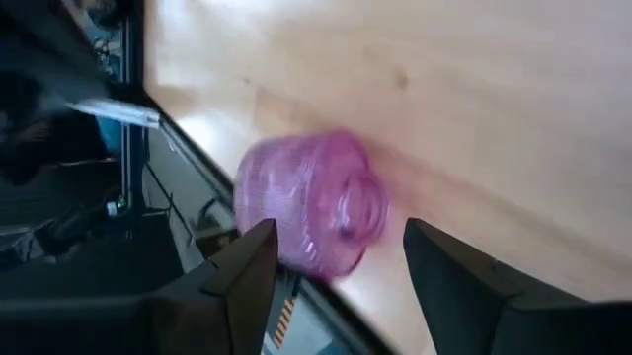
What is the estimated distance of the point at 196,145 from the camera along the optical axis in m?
0.351

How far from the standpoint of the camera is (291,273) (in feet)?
0.689

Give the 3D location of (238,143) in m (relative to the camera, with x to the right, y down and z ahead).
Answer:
(-0.064, -0.028, 0.269)

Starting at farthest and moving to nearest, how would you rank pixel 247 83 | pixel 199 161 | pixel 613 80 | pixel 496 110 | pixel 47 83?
pixel 199 161
pixel 247 83
pixel 47 83
pixel 496 110
pixel 613 80

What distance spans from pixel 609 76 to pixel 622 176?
28 millimetres

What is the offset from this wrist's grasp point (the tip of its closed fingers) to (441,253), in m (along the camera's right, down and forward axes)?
(0.021, 0.001, -0.029)

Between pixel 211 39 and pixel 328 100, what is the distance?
0.170 m

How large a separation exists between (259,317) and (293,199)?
7.2 centimetres

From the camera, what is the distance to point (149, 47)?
1.510 feet

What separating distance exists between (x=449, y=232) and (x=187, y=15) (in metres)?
0.332

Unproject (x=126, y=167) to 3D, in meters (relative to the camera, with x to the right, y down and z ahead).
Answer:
(-0.334, -0.017, 0.568)

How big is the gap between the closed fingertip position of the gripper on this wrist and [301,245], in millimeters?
45

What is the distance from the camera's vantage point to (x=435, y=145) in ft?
0.427

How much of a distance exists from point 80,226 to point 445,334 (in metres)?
0.650

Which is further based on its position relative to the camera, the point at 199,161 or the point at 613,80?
the point at 199,161

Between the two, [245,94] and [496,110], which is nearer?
[496,110]

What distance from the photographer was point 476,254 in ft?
0.248

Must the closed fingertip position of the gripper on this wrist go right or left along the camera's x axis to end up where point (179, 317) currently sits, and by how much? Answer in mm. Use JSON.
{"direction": "left", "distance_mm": 28}

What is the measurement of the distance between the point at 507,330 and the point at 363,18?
0.140 m

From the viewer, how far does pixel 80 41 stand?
17.0 cm

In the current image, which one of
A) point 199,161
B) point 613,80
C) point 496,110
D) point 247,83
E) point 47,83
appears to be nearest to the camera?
point 613,80

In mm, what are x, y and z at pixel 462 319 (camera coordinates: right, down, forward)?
(34, 33, 73)

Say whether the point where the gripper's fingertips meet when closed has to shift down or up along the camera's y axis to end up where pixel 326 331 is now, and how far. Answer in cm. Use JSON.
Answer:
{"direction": "down", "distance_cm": 7.5}

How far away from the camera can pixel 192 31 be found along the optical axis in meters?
0.321

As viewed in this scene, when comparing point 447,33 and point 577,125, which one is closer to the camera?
point 577,125

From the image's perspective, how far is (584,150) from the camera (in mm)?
93

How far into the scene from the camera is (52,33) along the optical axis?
0.169 meters
